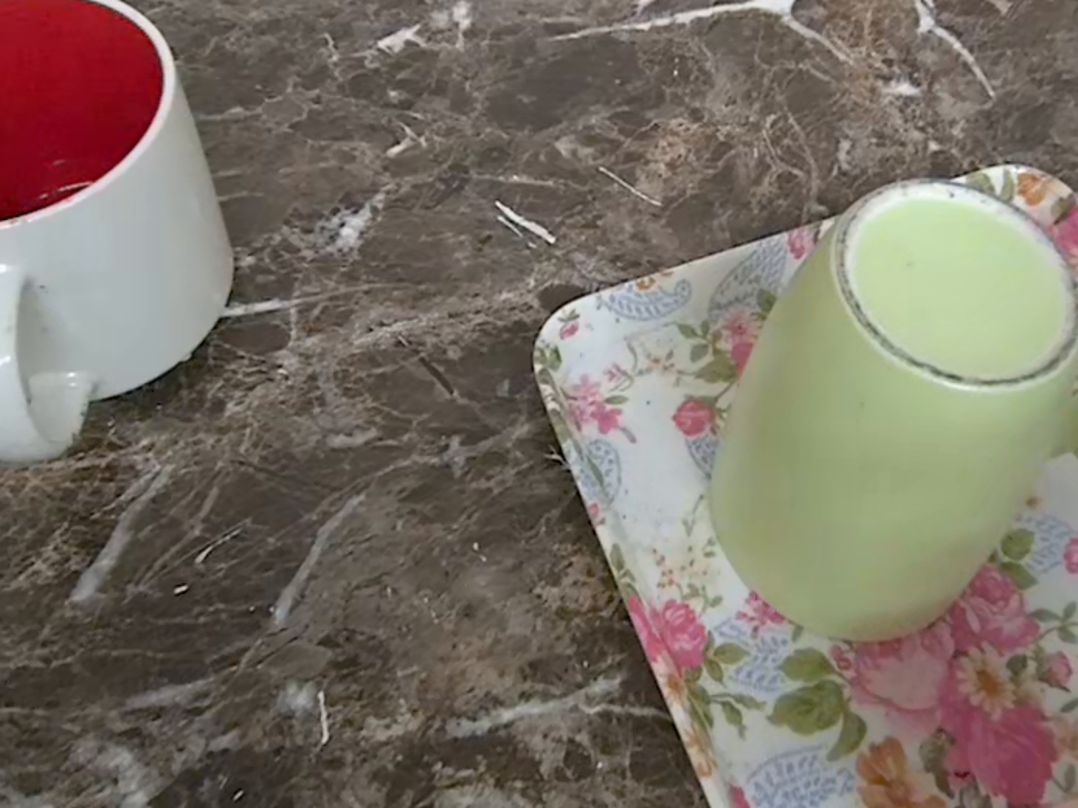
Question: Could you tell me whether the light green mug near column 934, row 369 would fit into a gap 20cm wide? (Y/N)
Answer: Y

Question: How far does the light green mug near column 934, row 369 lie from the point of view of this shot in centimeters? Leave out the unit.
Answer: 22.0

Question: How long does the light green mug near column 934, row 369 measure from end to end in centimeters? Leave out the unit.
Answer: 11.9

